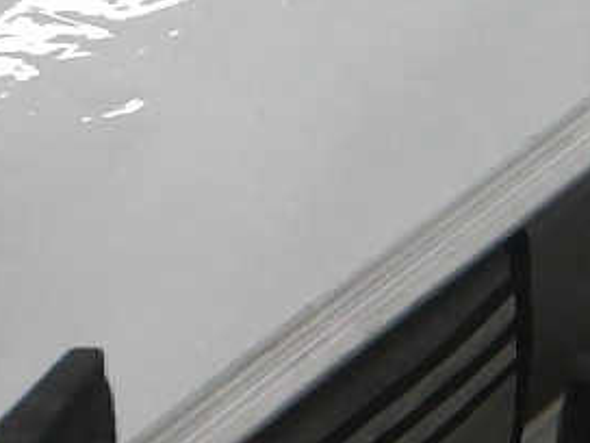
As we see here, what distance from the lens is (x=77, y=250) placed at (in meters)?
0.28

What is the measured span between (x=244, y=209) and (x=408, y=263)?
5.4 cm

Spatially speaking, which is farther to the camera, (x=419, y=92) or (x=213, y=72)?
(x=419, y=92)

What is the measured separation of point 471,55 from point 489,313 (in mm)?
183

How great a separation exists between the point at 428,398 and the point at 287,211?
0.690 ft

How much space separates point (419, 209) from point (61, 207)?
0.10 meters

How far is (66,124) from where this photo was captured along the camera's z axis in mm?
269

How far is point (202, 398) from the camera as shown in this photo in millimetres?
297

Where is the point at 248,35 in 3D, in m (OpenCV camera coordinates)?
(-0.013, -0.050, 0.284)

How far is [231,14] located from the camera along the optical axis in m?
0.28

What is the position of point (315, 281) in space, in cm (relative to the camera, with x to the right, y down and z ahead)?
(0.6, 1.7, 30.5)

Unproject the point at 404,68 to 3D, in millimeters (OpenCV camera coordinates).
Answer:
(32, -44, 305)

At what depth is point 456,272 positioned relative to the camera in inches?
12.52

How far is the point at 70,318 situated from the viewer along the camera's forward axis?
0.28 meters

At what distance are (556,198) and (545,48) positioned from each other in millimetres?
46

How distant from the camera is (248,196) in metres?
0.29

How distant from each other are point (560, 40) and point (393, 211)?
76 millimetres

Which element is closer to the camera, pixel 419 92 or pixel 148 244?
pixel 148 244

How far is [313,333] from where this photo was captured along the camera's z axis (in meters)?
0.31

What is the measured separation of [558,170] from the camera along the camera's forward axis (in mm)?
328
